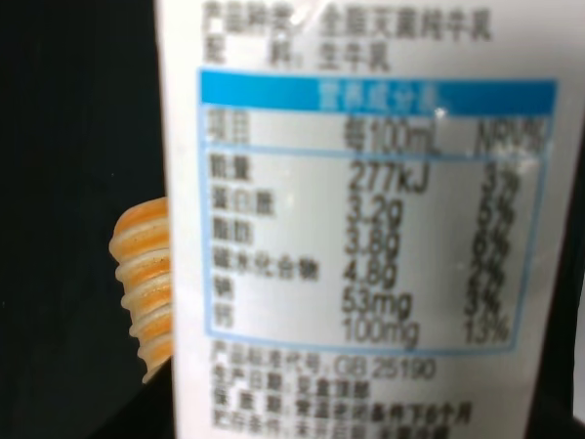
(1) Determine the distance from the spot at [580, 364] to the spot at [87, 305].
(A) 30 cm
(B) 63 cm
Solution: (A)
(2) Tell me the distance between the spot at [561, 362] and the spot at [42, 15].
(A) 42 cm
(B) 67 cm
Solution: (A)
(3) What depth would a depth sensor at the camera report for the spot at [561, 362]?
(A) 13 cm
(B) 56 cm
(C) 34 cm
(D) 21 cm
Solution: (C)
(4) Which is the more faraway one, the spot at [42, 15] or the spot at [580, 364]?
(A) the spot at [580, 364]
(B) the spot at [42, 15]
Solution: (B)
(5) Estimate depth: the spot at [82, 420].
(A) 35 cm
(B) 63 cm
Solution: (A)
(6) The spot at [87, 305] is how far from the camera?
(A) 38 cm
(B) 82 cm
Solution: (A)
(7) Which is nearer to us in this shot, the spot at [52, 28] or the spot at [55, 343]?
(A) the spot at [52, 28]
(B) the spot at [55, 343]
Solution: (B)
